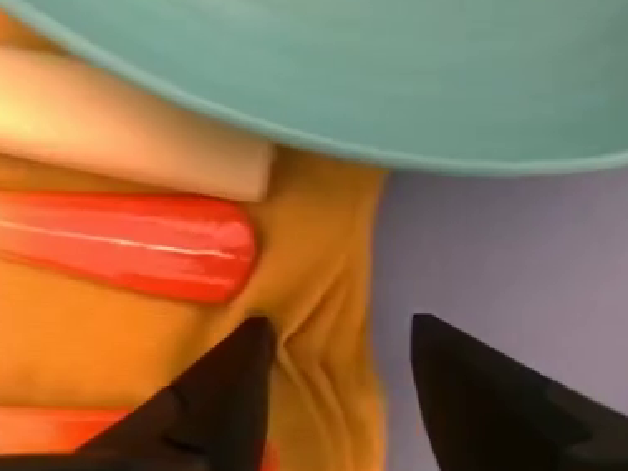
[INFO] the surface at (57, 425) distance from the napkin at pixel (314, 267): 6 cm
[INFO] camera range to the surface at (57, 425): 10 cm
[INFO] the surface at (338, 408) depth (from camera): 11 cm
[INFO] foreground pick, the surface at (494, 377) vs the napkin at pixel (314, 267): The surface at (494, 377)
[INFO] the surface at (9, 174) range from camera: 10 cm
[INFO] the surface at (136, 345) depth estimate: 10 cm
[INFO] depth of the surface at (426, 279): 11 cm
